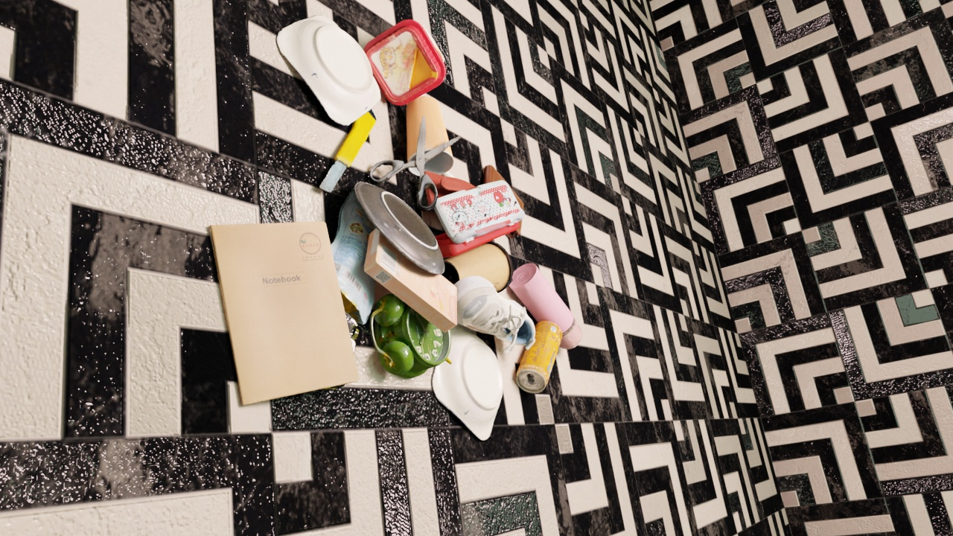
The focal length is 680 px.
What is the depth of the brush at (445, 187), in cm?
117.6
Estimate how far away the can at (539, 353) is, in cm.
127.1
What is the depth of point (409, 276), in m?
0.94
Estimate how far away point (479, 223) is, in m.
1.10
